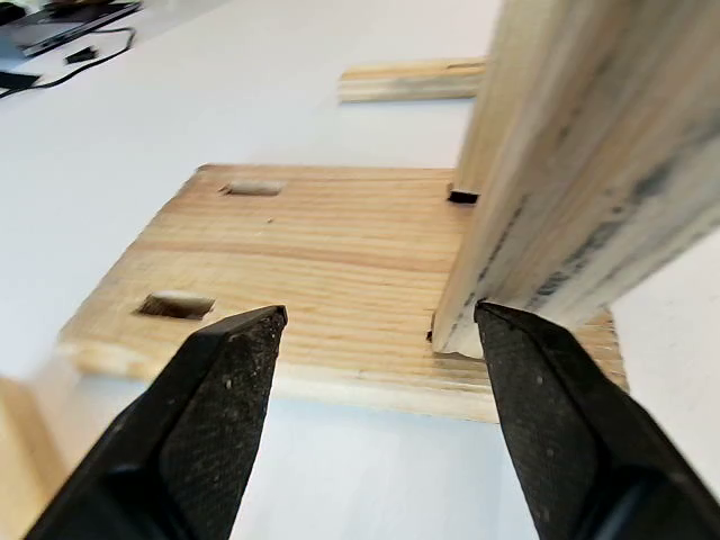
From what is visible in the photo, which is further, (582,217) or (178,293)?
(178,293)

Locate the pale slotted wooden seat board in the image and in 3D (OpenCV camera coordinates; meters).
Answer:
[282,259], at (-0.044, -0.016, 0.174)

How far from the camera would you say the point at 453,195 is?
0.190 metres

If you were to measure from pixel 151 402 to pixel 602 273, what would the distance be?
99 millimetres

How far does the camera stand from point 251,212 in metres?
0.200

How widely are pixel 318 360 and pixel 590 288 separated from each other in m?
0.097

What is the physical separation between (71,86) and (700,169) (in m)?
0.651

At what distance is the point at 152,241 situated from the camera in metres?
0.191

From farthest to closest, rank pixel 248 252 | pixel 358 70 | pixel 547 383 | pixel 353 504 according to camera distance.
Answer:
pixel 358 70 → pixel 248 252 → pixel 353 504 → pixel 547 383

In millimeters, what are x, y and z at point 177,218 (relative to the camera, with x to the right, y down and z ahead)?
(-114, -43, 202)

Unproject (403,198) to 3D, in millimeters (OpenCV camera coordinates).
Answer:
(20, -54, 197)

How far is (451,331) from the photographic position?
12.2 centimetres

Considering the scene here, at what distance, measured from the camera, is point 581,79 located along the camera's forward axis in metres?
0.057

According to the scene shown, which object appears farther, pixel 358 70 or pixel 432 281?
pixel 358 70

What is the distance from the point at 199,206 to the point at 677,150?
219 millimetres

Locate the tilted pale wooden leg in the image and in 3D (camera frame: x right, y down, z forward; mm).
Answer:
(584, 191), at (42, -20, 67)

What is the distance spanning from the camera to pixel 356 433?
142 millimetres

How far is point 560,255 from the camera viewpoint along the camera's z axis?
0.081 meters

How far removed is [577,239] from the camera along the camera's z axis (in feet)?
0.249
